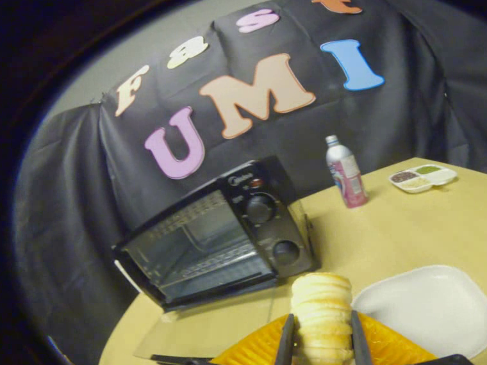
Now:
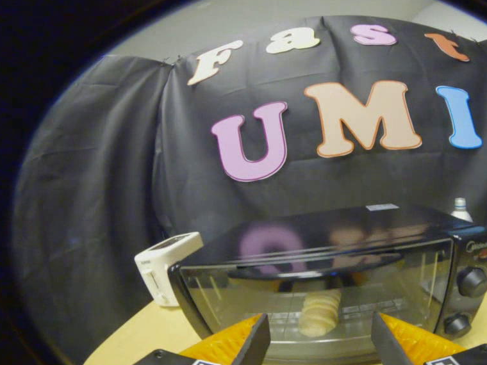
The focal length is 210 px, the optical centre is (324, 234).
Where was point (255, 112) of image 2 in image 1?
[171, 121]
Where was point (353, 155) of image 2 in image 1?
[255, 128]
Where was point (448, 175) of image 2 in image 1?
[353, 118]
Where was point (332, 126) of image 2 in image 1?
[228, 111]
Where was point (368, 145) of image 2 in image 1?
[264, 116]
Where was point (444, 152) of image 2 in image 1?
[342, 99]
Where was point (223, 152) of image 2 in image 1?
[159, 161]
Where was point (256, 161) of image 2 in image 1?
[185, 159]
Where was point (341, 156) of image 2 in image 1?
[244, 133]
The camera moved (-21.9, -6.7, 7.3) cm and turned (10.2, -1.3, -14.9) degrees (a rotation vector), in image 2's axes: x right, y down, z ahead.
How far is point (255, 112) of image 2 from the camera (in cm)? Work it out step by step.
Same point in image 1: (171, 121)
Lens distortion: too large to triangulate
Depth by eye ≈ 58.2 cm
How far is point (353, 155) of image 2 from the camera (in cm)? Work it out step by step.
Same point in image 1: (255, 128)
Lens distortion: too large to triangulate
Depth by eye ≈ 61.1 cm
